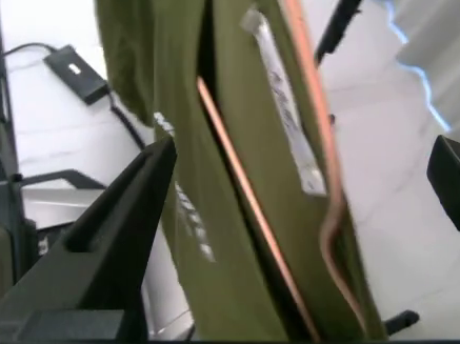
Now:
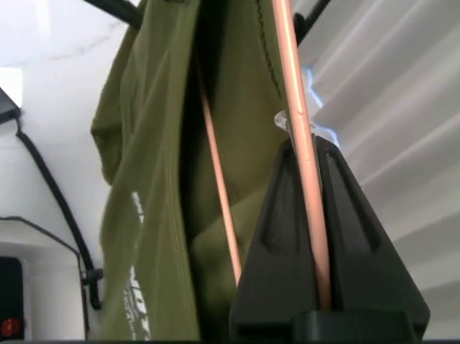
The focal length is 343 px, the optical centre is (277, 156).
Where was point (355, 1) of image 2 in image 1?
out of view
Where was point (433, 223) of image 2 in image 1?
out of view
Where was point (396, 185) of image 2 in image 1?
out of view
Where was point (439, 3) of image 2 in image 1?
out of view
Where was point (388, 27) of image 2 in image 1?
out of view
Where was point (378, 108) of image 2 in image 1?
out of view
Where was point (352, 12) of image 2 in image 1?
out of view
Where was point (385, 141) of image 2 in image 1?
out of view
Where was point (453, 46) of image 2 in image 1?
out of view
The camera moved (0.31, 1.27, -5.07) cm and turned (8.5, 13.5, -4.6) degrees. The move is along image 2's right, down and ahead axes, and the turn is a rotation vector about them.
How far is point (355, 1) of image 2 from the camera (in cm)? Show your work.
Same point in image 1: out of view, so can't triangulate
Depth by eye ≈ 147.3 cm
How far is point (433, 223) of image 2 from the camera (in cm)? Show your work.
Same point in image 1: out of view, so can't triangulate
Depth by eye ≈ 118.8 cm
